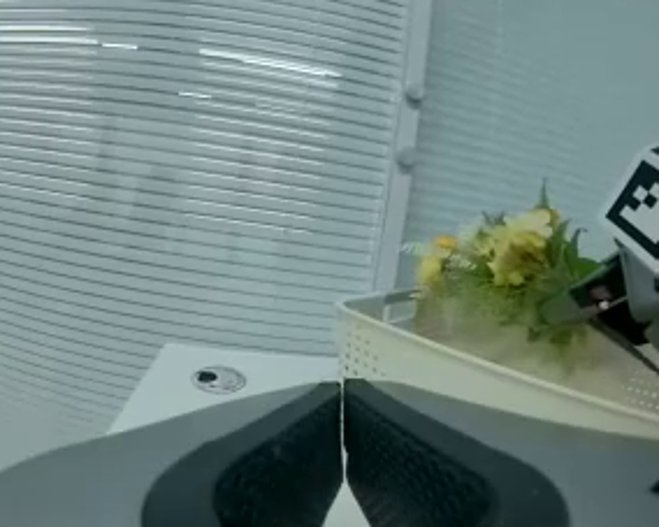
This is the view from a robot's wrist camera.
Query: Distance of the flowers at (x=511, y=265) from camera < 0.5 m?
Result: Yes
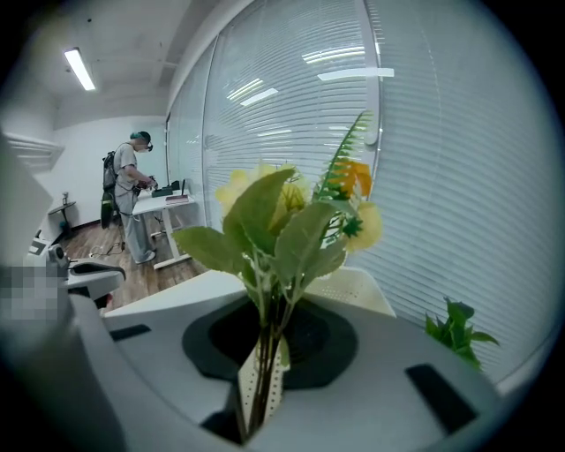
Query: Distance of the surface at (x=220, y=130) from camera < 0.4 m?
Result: No
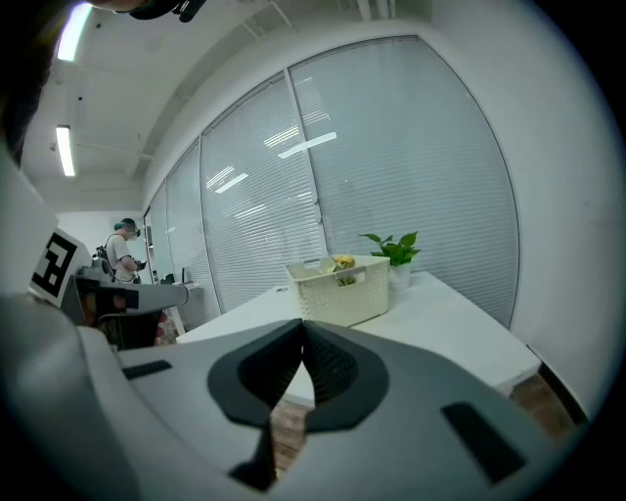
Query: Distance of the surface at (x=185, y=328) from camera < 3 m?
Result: Yes
